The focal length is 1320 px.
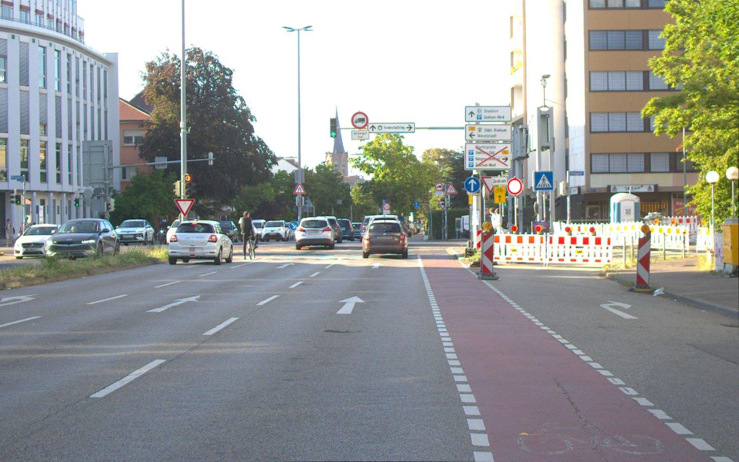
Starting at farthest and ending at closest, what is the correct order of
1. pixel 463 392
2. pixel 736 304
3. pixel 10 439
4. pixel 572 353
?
pixel 736 304
pixel 572 353
pixel 463 392
pixel 10 439

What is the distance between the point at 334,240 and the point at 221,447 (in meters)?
51.9

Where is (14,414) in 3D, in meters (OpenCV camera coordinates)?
(-2.71, 1.43, 10.10)

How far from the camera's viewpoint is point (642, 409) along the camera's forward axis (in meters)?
10.7

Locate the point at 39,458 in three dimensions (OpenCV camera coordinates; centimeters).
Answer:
(-207, 146, 836)

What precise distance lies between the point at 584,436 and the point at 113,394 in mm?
4225

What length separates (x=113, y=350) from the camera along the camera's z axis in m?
15.2

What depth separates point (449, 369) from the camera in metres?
13.3

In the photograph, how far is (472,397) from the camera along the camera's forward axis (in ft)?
37.2

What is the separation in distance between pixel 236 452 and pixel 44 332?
31.4 ft

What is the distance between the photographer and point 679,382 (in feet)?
41.2

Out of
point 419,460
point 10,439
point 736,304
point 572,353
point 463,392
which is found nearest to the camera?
point 419,460

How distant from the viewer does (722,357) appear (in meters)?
15.0

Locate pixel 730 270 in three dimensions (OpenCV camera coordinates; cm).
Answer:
(922, 112, 3346)

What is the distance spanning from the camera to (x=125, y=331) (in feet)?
57.8

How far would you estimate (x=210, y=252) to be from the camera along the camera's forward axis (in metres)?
43.7

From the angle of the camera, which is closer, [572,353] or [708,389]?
[708,389]

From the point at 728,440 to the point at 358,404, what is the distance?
10.1 feet

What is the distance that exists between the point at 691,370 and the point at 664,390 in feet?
6.17

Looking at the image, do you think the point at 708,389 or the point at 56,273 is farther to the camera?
the point at 56,273

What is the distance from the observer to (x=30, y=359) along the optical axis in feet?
46.9

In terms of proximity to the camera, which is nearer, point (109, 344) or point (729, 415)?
point (729, 415)

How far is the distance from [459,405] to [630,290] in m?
19.3
